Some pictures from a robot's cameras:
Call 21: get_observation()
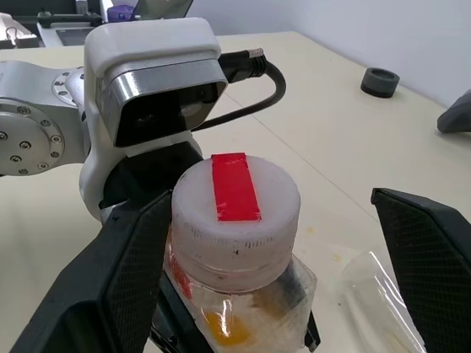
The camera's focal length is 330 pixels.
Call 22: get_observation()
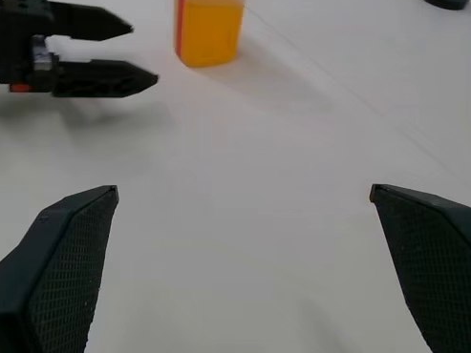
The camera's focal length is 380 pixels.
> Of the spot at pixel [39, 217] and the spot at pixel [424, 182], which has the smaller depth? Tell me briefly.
I'd say the spot at pixel [39, 217].
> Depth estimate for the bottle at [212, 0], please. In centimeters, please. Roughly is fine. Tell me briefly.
It's 31 cm away.
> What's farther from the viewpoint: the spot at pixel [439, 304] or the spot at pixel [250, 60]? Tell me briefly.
It would be the spot at pixel [250, 60].
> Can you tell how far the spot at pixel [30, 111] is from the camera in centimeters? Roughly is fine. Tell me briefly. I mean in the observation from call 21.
19 cm, roughly.
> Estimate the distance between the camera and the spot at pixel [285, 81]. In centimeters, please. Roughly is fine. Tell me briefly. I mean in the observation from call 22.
Somewhere near 35 cm.
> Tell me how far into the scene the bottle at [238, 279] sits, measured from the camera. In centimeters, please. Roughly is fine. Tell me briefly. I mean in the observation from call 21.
Its depth is about 10 cm.
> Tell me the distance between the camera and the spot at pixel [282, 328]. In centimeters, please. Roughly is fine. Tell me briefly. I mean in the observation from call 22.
It's 19 cm away.
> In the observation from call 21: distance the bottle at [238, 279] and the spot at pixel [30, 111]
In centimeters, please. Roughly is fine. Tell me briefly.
Somewhere around 16 cm.
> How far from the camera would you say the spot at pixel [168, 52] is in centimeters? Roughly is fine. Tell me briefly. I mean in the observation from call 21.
11 cm.
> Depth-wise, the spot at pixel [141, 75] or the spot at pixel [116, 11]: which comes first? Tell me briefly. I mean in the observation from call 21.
Should be the spot at pixel [141, 75].
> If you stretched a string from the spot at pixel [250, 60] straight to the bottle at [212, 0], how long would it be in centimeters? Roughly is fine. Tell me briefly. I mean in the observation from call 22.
Roughly 7 cm in a straight line.
